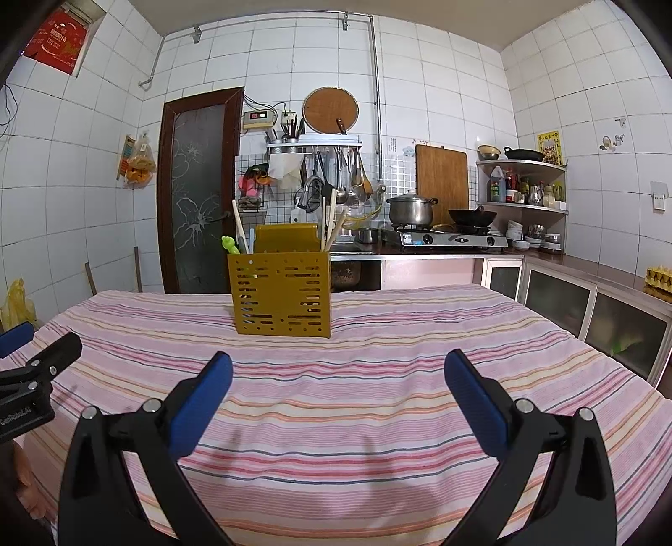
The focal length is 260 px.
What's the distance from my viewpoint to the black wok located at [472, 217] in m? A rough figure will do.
1.3

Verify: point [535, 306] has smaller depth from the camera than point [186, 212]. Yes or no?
yes

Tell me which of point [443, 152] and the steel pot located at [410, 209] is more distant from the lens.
point [443, 152]

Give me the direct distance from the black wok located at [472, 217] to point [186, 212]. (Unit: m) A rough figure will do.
1.9

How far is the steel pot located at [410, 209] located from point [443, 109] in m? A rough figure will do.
1.0

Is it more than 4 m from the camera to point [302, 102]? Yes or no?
no

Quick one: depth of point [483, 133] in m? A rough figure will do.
1.6

